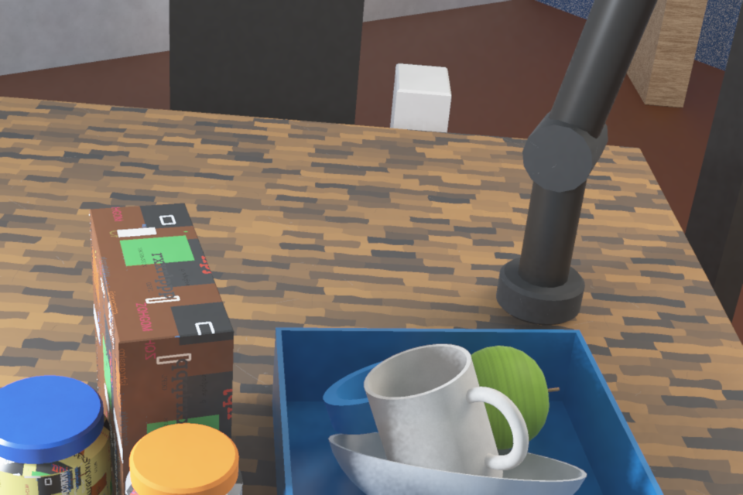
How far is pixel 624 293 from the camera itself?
1145 mm

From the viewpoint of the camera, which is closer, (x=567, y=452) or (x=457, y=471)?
(x=457, y=471)

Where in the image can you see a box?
(156,328)

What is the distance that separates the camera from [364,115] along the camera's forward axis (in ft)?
11.462

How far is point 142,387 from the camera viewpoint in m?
0.651

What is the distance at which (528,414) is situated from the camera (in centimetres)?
82.5

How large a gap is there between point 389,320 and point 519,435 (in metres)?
0.357

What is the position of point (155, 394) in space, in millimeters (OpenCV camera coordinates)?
(-131, 89, 656)

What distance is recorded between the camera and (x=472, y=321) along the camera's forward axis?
42.19 inches

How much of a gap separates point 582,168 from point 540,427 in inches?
10.49

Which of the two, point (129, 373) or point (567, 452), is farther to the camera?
point (567, 452)

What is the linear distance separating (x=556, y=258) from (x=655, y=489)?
0.342m

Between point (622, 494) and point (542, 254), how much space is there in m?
0.302

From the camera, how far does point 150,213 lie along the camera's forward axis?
77.6 cm

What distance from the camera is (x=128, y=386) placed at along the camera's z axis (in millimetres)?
647

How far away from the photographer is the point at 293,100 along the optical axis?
269.0 centimetres

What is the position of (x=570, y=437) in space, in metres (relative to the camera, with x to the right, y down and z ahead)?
(0.167, 0.160, 0.915)

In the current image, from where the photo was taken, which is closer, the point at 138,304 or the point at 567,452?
the point at 138,304
